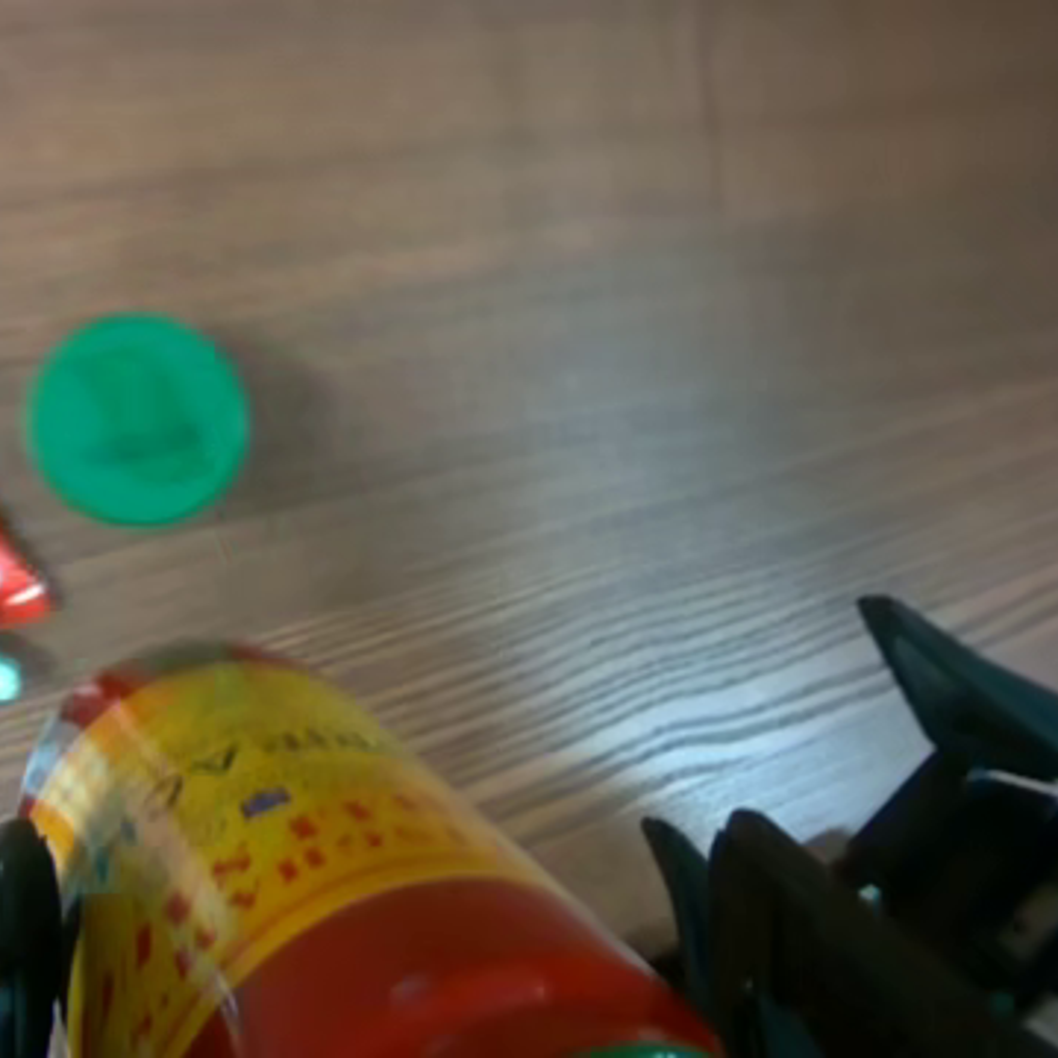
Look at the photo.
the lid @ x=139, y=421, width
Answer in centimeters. approx. 6.5 centimeters
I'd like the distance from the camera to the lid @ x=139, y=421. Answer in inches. approx. 11.4 inches
